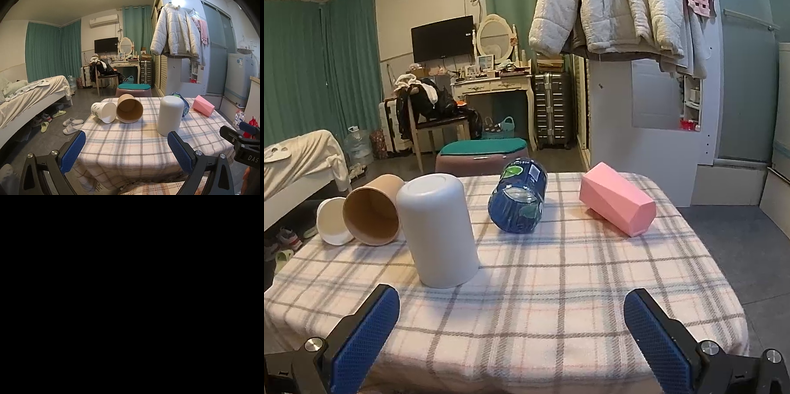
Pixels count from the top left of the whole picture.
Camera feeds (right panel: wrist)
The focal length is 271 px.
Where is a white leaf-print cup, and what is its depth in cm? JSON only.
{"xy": [333, 220], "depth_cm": 33.4}
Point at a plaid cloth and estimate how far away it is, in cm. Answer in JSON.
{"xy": [557, 288], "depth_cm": 25.0}
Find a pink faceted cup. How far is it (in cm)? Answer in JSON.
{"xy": [618, 205], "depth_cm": 30.5}
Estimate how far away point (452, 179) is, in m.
0.25
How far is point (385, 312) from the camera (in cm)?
9.1
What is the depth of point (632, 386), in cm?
16.0
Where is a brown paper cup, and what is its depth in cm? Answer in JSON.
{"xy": [373, 207], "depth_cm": 38.8}
